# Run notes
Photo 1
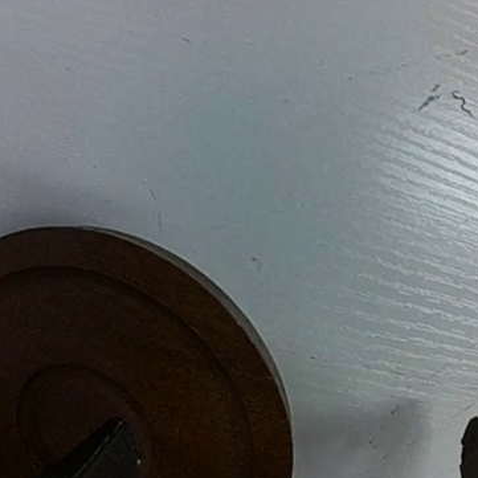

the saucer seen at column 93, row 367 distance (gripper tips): 5.4 centimetres
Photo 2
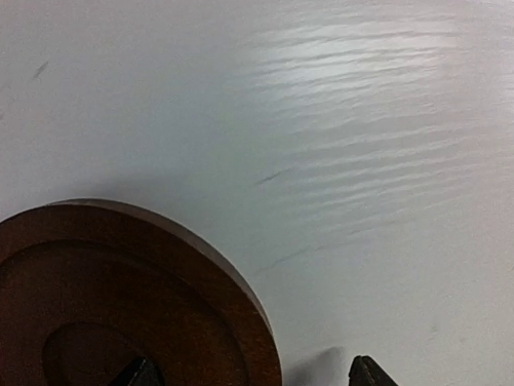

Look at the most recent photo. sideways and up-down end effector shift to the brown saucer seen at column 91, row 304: 4.6 centimetres left, 2.2 centimetres up
